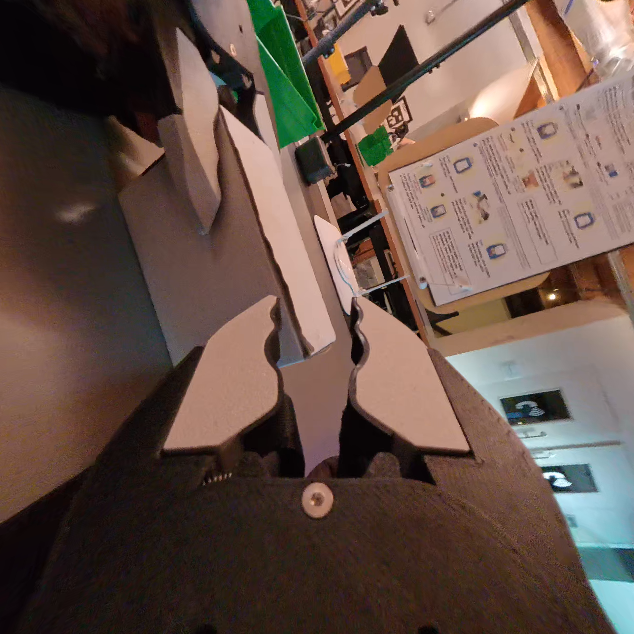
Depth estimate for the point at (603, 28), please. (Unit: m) Looks like 2.144 m.
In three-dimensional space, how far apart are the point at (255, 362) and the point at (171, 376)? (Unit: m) 0.025 m
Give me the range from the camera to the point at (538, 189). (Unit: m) 0.484 m from the camera.
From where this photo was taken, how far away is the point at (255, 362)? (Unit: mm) It's roughly 86 mm from the lens.
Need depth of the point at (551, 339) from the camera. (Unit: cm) About 382.5 cm.
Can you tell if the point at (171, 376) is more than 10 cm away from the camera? no
